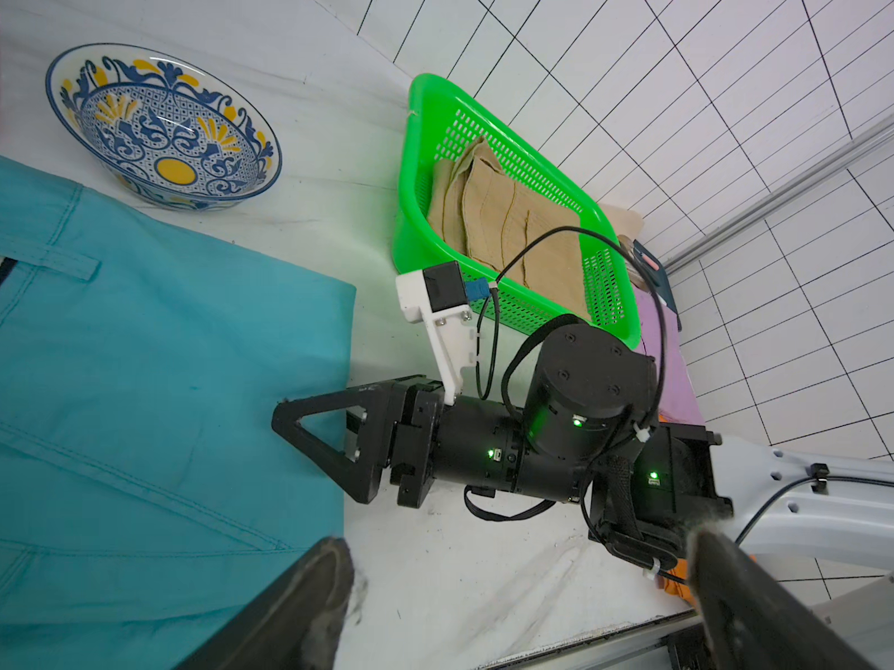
Question: Which vertical way does the arm shift, in its camera's picture, to aim straight at the patterned plate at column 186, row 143?
Answer: up

Question: For the patterned plate, what's the left/right correction for the gripper?
Answer: left: 24.7 centimetres

Question: How far must I push the gripper forward so the fingertips line up with the patterned plate?
Answer: 26.5 centimetres

